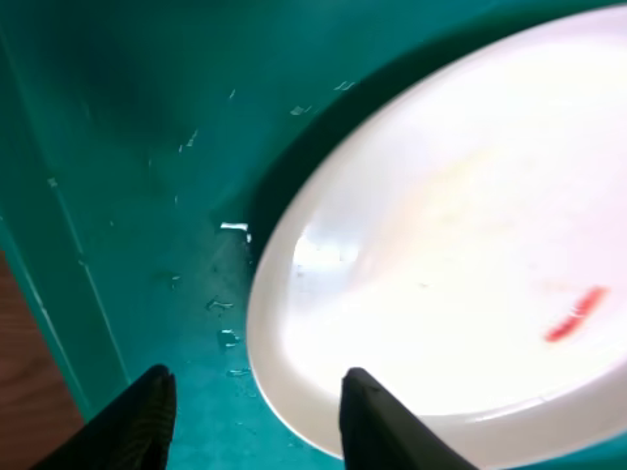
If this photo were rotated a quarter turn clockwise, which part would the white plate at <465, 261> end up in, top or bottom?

Bottom

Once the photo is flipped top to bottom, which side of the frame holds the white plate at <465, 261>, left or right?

Right

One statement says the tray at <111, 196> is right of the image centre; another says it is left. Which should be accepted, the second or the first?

The second

